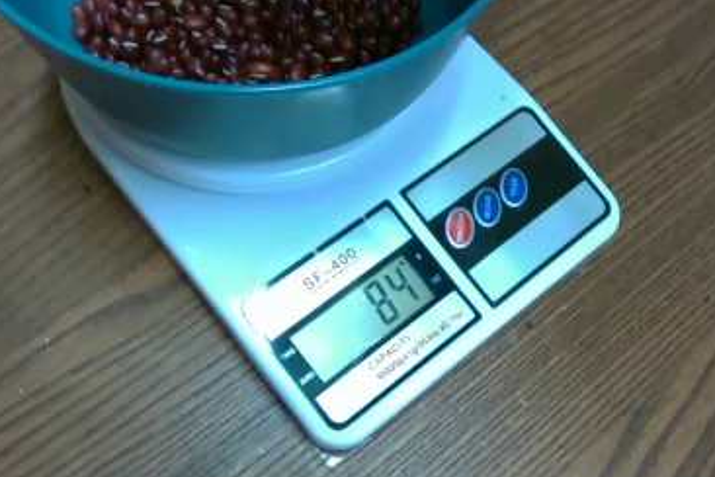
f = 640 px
**Question:** If a tool must reach the display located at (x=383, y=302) from the side facing the round blue MODE button located at (x=512, y=178), is that right or left, from the camera's view?
**Answer:** right

**Question:** If a horizontal line swept down the image from its top edge, which would it touch first, the round blue MODE button located at (x=512, y=178) or the display?
**Answer:** the round blue MODE button

**Question:** An arm moving in from the image's left side grabs the first object it reaches horizontally. Which is it, the round blue MODE button located at (x=512, y=178) or the display?
**Answer:** the display

